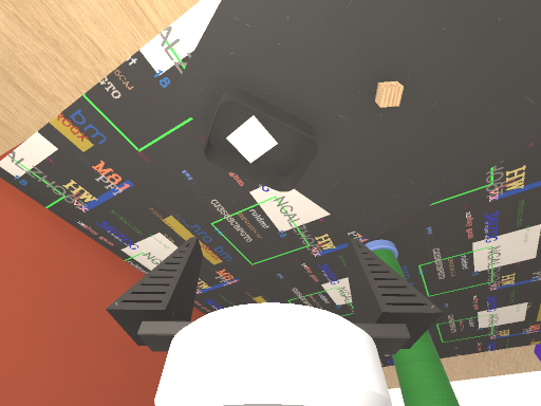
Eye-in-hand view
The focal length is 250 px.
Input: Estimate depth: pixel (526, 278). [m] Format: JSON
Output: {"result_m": 0.703}
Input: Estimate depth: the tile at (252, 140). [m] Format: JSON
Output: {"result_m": 0.438}
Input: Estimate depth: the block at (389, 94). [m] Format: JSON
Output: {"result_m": 0.365}
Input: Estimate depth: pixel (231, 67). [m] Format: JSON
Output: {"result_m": 0.369}
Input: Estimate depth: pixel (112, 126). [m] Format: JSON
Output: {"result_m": 0.432}
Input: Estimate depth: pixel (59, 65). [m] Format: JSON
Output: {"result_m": 0.972}
